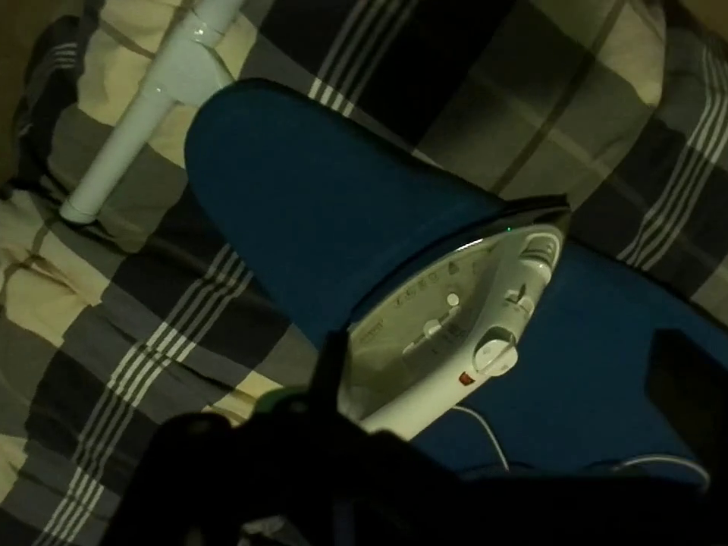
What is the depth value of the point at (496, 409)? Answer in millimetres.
554mm

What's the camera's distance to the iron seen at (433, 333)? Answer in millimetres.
454mm

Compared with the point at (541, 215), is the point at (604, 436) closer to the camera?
no

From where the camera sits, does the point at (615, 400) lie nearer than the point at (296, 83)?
no

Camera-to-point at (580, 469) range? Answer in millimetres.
578mm

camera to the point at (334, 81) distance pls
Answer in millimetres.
451mm

